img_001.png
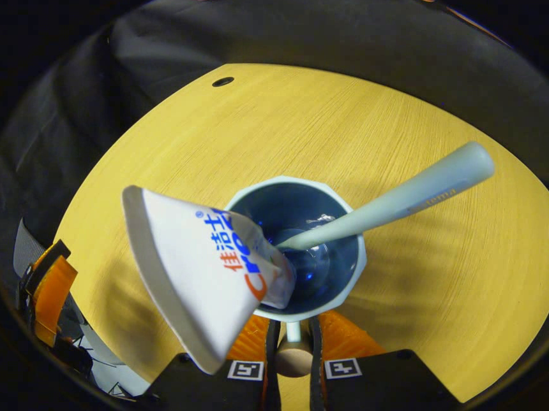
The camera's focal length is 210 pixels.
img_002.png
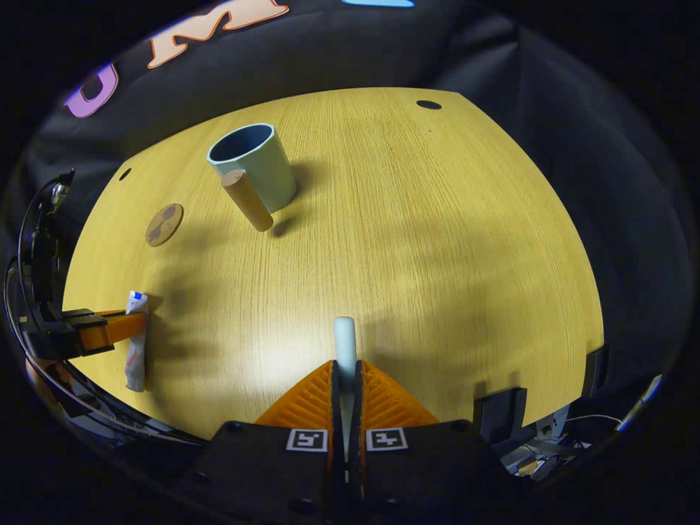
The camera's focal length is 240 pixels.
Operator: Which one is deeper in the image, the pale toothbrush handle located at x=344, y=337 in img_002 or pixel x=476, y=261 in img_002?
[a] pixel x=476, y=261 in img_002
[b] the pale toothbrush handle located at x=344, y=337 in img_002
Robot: [a] pixel x=476, y=261 in img_002
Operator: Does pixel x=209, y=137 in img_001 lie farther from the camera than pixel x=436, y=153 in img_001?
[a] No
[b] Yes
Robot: [b] Yes
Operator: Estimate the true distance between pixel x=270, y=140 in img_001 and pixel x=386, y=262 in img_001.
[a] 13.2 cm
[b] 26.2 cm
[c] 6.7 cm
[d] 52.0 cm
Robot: [b] 26.2 cm
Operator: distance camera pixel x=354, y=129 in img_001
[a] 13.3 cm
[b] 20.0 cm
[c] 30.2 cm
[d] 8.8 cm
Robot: [c] 30.2 cm
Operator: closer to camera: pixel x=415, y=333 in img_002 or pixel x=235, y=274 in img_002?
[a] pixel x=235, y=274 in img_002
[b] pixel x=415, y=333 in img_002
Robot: [b] pixel x=415, y=333 in img_002
